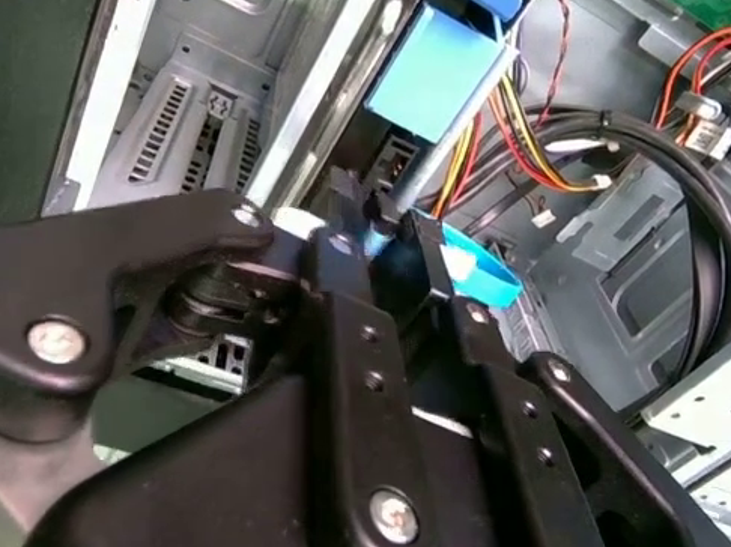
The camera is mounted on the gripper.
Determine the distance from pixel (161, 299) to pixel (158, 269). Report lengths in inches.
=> about 0.7 in
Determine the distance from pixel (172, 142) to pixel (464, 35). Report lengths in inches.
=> about 5.3 in
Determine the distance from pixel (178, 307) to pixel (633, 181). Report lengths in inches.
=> about 9.1 in
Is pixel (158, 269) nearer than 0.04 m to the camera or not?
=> nope
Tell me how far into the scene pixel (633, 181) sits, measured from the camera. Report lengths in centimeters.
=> about 27.0 cm
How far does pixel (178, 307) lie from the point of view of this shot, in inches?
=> about 4.1 in
